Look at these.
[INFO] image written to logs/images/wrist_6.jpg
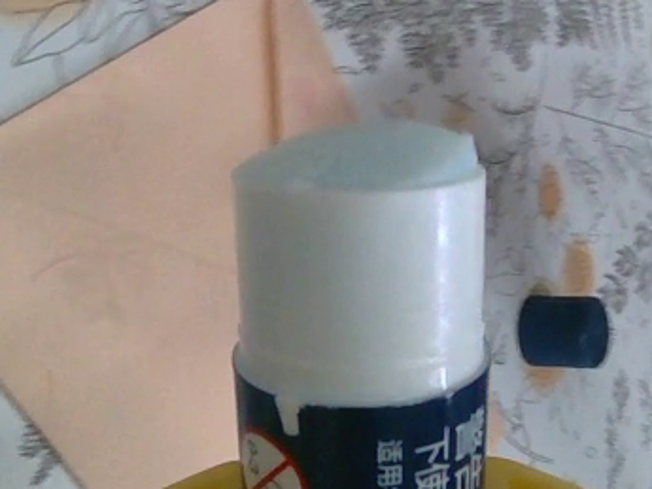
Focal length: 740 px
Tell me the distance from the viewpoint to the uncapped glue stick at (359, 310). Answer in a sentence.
The depth is 60 mm.

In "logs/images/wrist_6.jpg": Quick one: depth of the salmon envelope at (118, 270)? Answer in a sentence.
I'd estimate 145 mm.

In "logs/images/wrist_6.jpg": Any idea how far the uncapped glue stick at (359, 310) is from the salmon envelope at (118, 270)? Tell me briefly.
Around 95 mm.

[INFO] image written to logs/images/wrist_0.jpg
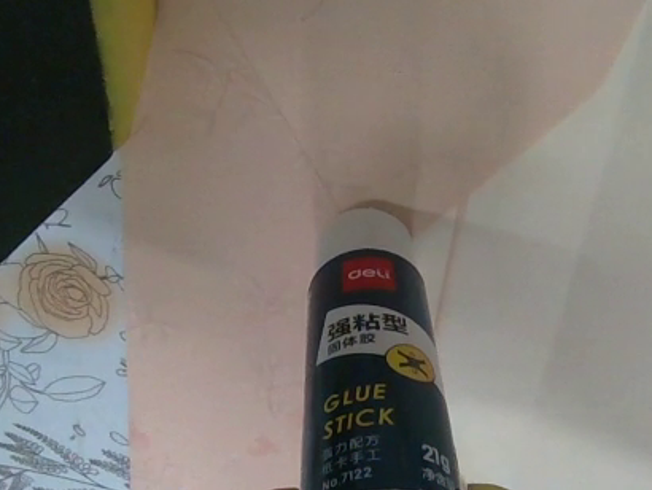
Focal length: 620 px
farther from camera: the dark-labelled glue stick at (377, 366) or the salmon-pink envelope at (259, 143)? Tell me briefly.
The salmon-pink envelope, by depth.

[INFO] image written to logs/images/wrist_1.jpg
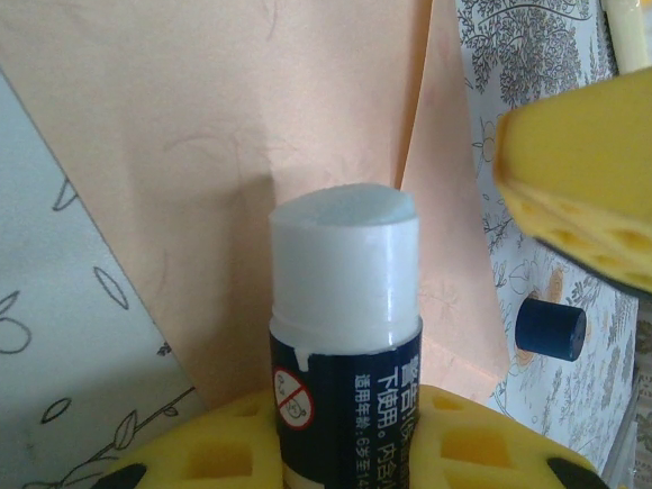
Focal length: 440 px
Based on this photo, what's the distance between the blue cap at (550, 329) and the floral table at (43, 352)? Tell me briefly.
Roughly 194 mm.

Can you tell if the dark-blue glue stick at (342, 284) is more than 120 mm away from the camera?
nope

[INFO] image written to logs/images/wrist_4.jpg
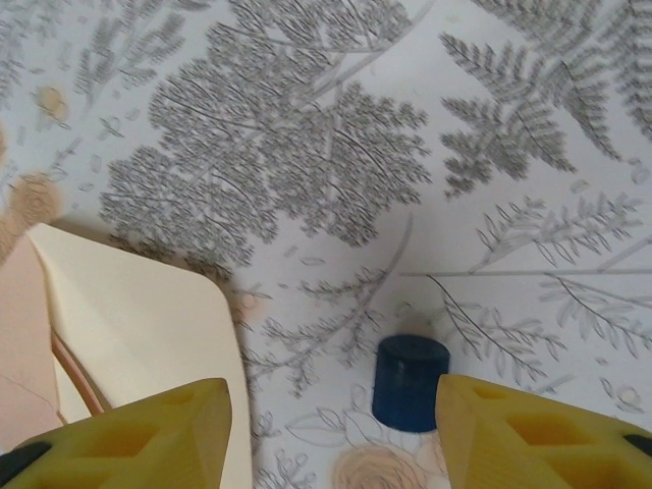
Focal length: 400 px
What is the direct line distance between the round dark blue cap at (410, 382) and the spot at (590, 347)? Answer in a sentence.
My estimate is 62 mm.

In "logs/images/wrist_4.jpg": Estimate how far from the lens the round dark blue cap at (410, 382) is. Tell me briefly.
Depth: 131 mm.

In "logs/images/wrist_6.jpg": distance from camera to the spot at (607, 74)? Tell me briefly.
Close to 336 mm.

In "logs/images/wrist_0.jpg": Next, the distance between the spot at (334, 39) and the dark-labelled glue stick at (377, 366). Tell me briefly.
76 mm or so.

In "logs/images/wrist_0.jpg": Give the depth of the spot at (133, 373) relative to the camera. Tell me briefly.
Around 181 mm.

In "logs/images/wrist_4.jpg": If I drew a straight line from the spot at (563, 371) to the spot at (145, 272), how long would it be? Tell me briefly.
Somewhere around 169 mm.

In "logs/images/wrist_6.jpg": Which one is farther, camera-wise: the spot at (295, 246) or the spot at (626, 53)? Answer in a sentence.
That's the spot at (626, 53).

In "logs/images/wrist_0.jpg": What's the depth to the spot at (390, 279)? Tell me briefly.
Depth: 116 mm.

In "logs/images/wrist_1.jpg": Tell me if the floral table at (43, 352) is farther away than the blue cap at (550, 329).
nope

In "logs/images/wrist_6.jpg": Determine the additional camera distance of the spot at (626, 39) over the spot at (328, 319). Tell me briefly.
About 296 mm further away.

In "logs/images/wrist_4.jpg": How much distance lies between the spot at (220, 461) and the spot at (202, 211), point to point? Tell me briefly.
Estimated: 104 mm.

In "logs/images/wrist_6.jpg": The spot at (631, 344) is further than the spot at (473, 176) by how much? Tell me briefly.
273 mm farther.

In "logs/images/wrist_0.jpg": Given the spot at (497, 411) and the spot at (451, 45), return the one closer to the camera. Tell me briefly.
Should be the spot at (451, 45).

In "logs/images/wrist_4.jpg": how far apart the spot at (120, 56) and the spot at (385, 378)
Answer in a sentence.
That's roughly 168 mm.

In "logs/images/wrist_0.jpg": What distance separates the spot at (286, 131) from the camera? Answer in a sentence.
The camera is 146 mm from the spot at (286, 131).

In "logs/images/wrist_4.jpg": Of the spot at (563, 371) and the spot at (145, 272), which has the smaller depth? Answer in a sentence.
The spot at (563, 371) is closer to the camera.

